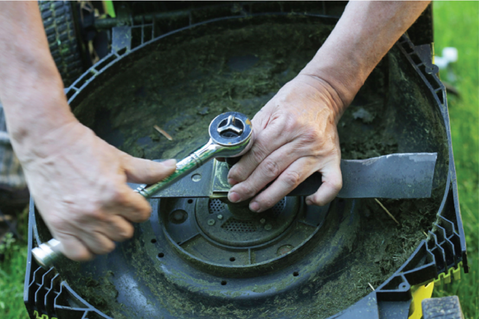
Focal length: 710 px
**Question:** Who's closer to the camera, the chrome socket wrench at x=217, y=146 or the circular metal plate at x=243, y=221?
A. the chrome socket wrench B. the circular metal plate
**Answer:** A.

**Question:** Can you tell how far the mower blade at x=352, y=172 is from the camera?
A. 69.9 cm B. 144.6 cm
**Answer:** A.

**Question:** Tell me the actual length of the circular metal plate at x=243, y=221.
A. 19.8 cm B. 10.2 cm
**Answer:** B.

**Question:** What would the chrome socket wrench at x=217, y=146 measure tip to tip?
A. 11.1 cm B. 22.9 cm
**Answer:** B.

